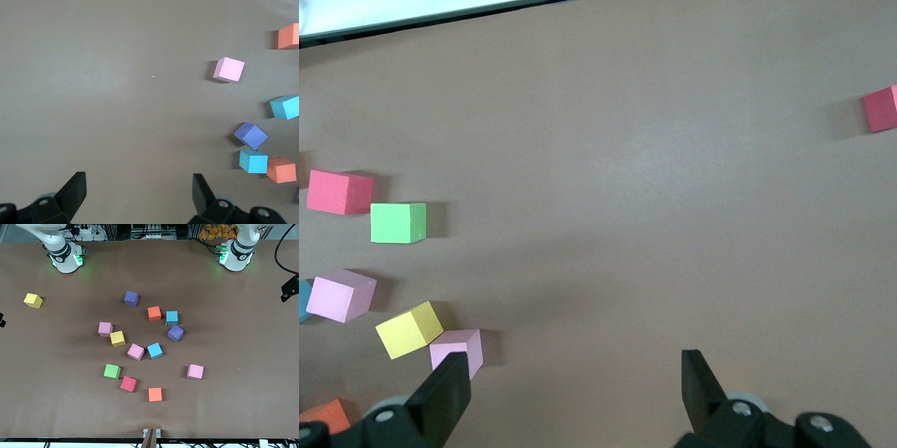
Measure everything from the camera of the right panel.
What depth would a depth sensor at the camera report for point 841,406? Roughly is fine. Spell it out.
sixty-two centimetres
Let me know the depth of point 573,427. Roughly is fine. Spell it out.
sixty-three centimetres
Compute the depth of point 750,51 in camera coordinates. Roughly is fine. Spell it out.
fifty-eight centimetres
